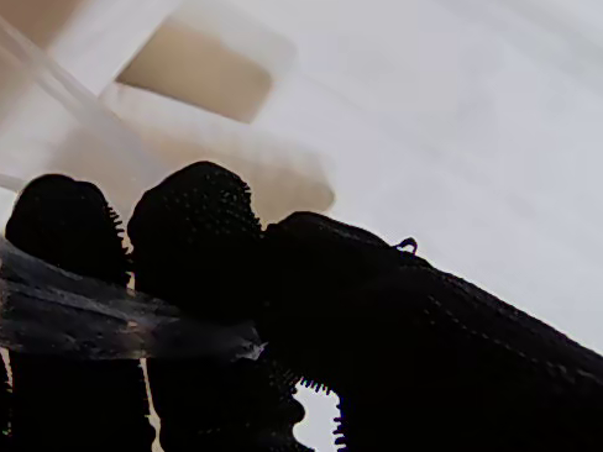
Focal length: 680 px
The depth of the spot at <476, 327> is 7.4cm.
The offset in depth of the spot at <292, 11> relative to the spot at <4, 434> is 56.6cm.
The spot at <497, 173> sits 64.6cm from the camera.
The depth of the spot at <83, 319> is 9.3cm.
From the viewpoint of this photo, the spot at <169, 113> is 57.2cm away.
Measured from the camera, the spot at <213, 94> is 59.3cm away.
Measured in 3D, the distance from the spot at <476, 327> to the spot at <169, 113> is 52.7cm.
